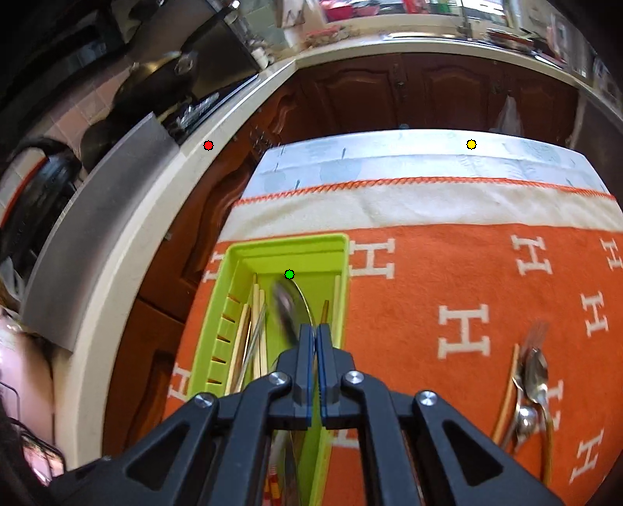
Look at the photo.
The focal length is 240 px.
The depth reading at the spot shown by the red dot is 0.316 m.
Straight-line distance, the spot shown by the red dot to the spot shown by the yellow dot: 0.407 m.
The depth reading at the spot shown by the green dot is 0.238 m.
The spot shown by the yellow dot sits 0.266 m from the camera.
